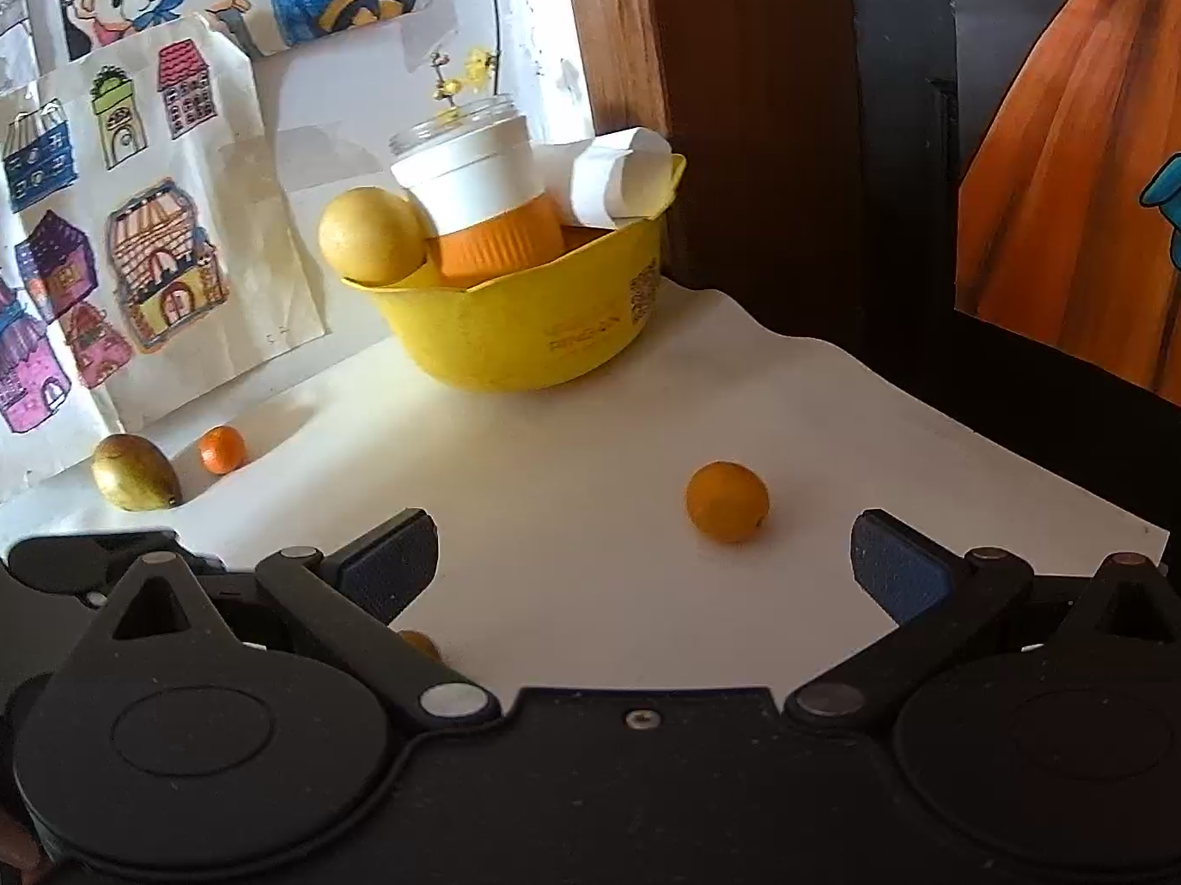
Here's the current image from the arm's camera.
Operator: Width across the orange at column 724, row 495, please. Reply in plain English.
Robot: Around 3 centimetres across.
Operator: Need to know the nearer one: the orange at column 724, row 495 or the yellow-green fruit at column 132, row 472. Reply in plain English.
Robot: The orange, it seems.
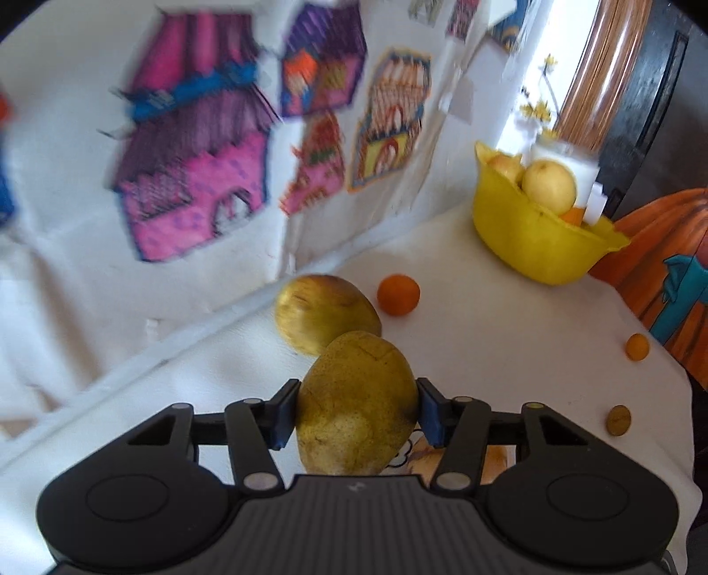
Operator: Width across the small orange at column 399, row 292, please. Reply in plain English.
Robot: Around 3 centimetres across.
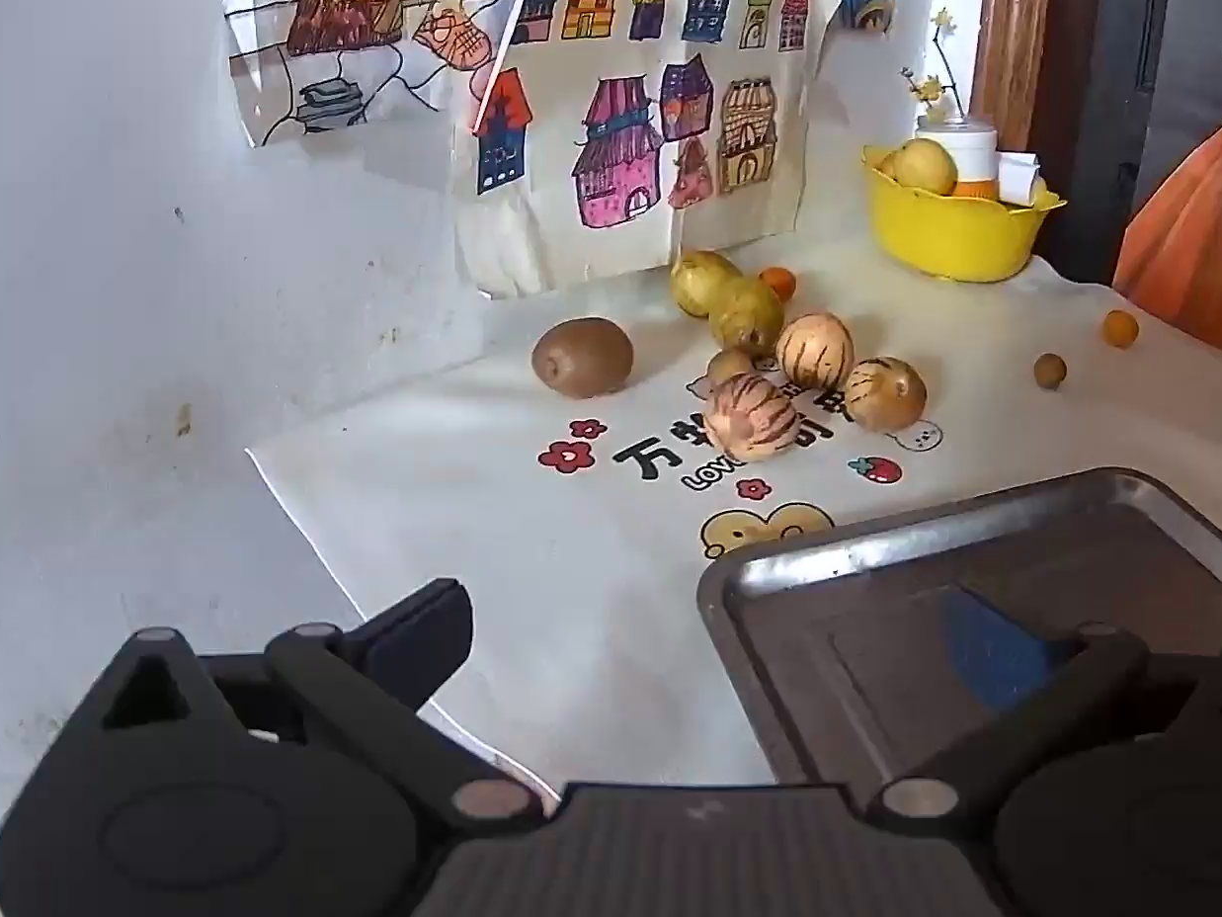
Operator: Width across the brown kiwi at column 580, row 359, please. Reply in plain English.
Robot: Around 6 centimetres across.
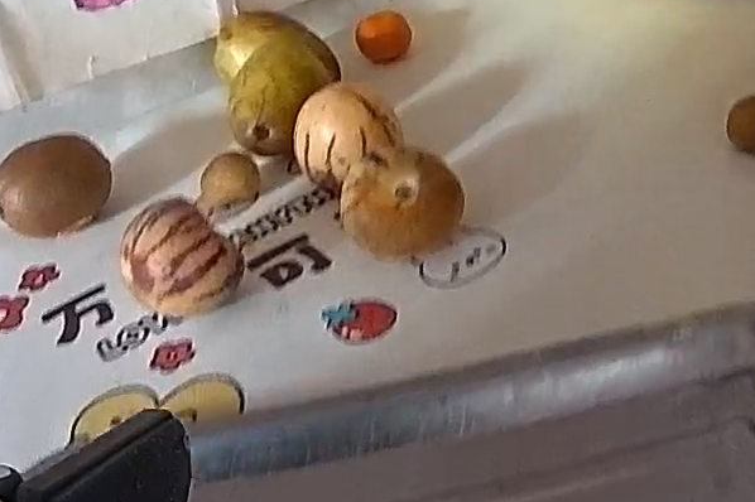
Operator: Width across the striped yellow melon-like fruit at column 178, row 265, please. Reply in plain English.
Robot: Around 5 centimetres across.
